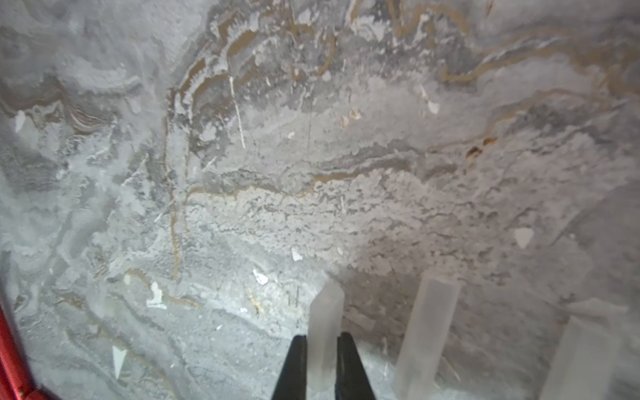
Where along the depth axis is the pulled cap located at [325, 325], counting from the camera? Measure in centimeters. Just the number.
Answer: 10.9
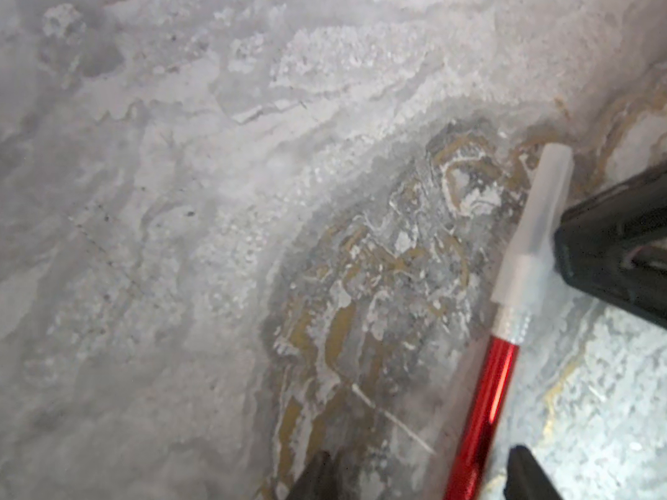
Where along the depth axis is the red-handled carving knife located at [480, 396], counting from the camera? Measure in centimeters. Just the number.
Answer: 9.9
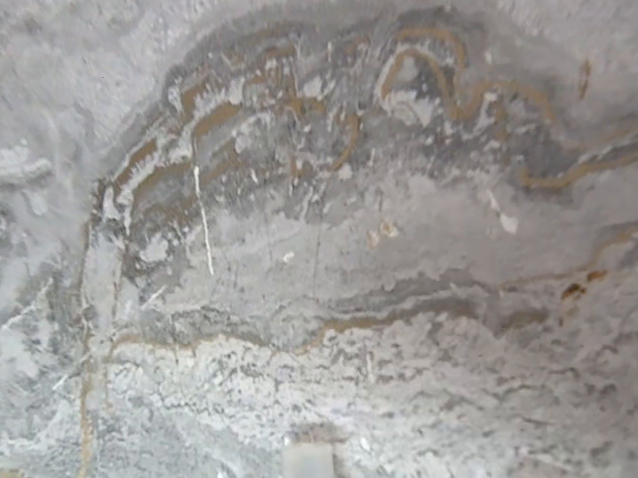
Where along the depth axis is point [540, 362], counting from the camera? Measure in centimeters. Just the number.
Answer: 14.8
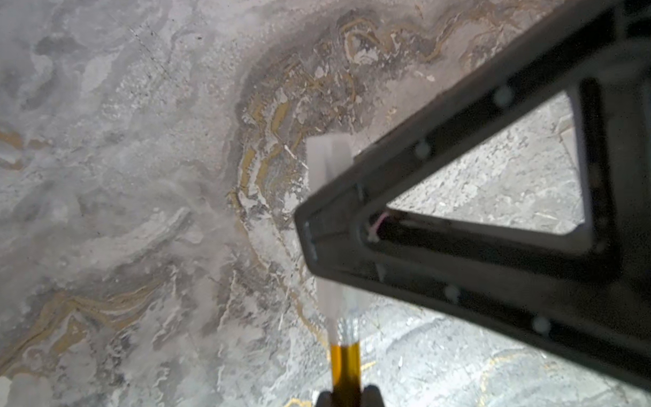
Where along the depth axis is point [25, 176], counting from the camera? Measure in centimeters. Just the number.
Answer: 14.3
